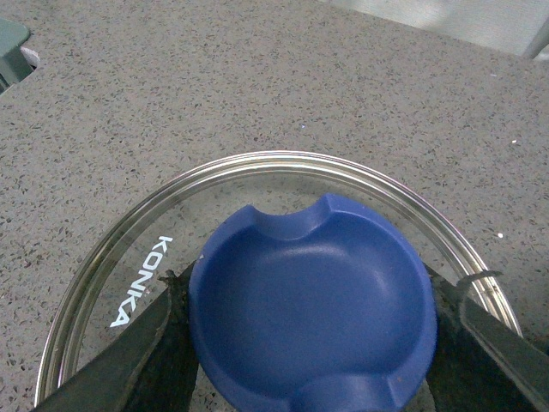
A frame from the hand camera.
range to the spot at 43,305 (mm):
155
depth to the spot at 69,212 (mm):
182
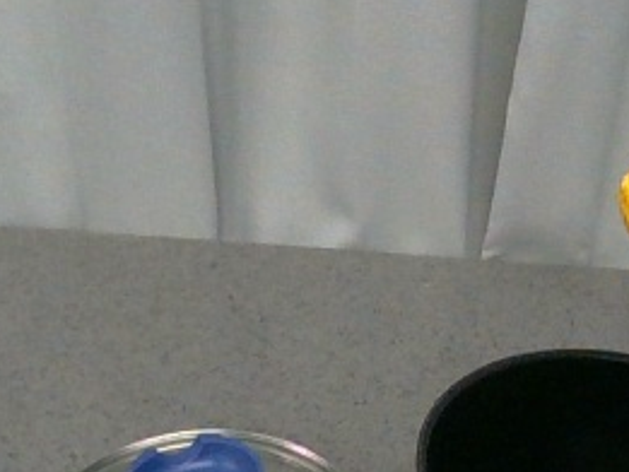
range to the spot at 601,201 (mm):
684
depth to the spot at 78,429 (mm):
544
